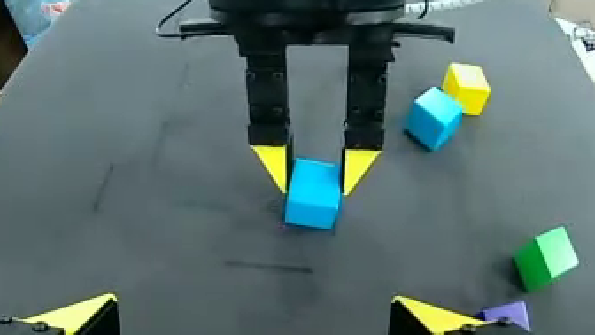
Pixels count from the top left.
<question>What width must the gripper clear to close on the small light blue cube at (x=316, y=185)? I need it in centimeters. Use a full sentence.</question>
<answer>A grasp on the small light blue cube at (x=316, y=185) requires a jaw opening of about 3.1 centimeters.</answer>
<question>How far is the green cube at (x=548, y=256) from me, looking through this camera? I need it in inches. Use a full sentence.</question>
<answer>The green cube at (x=548, y=256) appears at a camera distance of 6.8 inches.</answer>
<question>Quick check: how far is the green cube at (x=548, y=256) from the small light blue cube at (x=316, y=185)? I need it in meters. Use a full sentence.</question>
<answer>A string stretched from the green cube at (x=548, y=256) to the small light blue cube at (x=316, y=185) would measure 0.158 meters.</answer>
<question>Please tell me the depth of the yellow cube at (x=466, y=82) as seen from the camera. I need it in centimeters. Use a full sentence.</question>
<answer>Seen from the camera, the yellow cube at (x=466, y=82) lies at a depth of 25.7 centimeters.</answer>
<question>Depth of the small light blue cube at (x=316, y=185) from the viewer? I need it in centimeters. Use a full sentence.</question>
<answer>The camera is separated from the small light blue cube at (x=316, y=185) by 21.6 centimeters.</answer>
